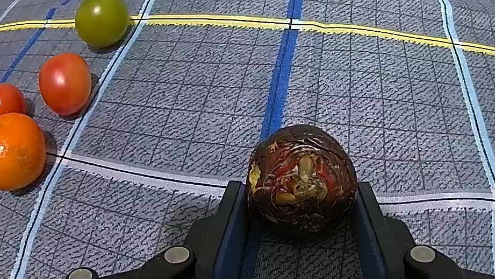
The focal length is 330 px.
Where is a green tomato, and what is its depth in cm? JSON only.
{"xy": [101, 15], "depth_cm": 16.9}
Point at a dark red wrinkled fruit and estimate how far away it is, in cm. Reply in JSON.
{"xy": [301, 180], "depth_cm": 10.0}
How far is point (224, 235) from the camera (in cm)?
8.6
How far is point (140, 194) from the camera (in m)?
0.127
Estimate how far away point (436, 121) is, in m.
0.152
